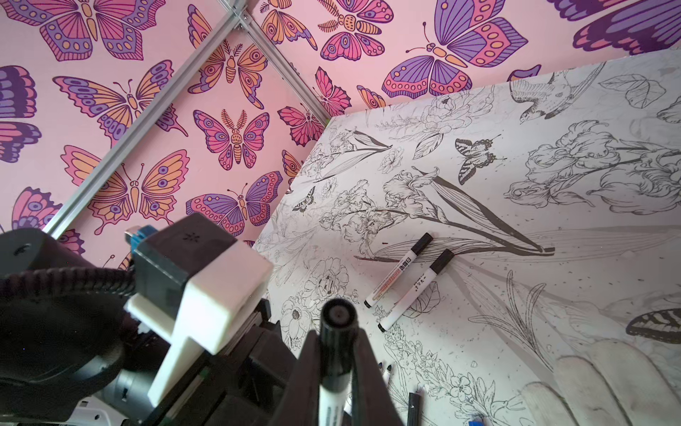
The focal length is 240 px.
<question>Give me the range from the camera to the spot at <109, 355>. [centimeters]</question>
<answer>13.9 cm</answer>
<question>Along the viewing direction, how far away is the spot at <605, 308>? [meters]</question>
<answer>0.214 m</answer>
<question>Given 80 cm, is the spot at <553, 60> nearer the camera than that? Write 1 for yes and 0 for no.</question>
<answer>1</answer>
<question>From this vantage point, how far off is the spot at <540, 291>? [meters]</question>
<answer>0.248 m</answer>
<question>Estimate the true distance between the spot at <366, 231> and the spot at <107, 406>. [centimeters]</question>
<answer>37.1 cm</answer>
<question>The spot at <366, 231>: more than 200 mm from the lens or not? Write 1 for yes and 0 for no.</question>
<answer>1</answer>
